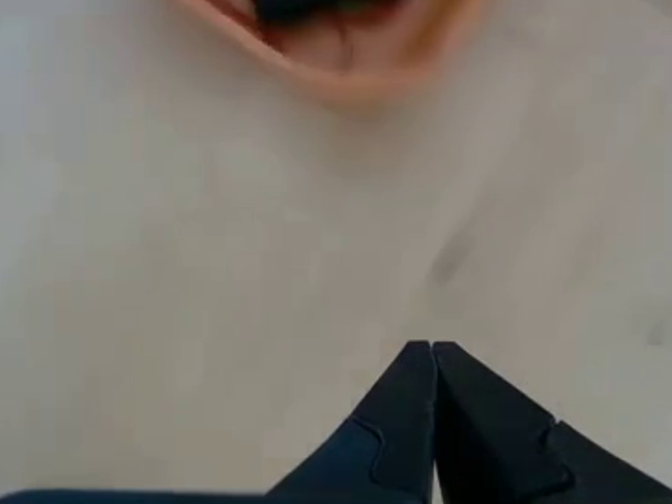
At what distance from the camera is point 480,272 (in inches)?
8.92

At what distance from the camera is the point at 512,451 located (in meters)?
0.065

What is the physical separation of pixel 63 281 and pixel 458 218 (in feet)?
0.494

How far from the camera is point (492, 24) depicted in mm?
227

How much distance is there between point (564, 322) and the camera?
22.7 cm

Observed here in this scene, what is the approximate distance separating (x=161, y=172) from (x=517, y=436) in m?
0.187

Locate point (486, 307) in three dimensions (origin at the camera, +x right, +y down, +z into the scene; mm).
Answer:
(58, 21, 227)

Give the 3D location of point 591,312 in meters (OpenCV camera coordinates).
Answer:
(0.099, 0.024, 0.227)

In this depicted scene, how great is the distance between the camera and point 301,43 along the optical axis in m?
0.219

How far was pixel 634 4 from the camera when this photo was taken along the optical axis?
0.743ft

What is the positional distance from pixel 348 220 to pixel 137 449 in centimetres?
11.8

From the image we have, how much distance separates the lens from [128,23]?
22.6 centimetres

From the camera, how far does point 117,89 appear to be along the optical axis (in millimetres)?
226

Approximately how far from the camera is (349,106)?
0.227 meters

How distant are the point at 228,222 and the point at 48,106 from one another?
0.079m

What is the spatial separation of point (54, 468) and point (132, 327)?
0.061 metres

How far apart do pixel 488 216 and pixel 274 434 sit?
0.116 meters

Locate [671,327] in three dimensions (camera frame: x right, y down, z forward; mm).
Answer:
(131, 30, 227)
